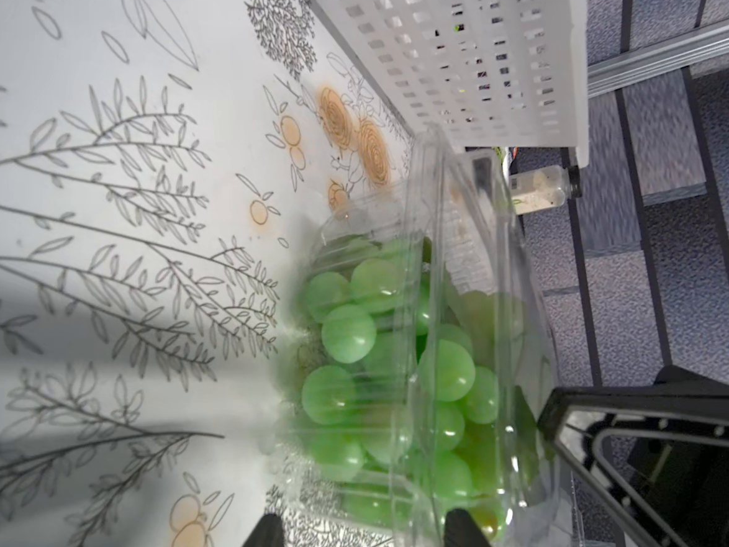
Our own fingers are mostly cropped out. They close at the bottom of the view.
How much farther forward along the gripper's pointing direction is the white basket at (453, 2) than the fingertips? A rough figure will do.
The white basket at (453, 2) is 13 cm ahead.
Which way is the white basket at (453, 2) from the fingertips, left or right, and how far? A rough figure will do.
It's 4 cm right.
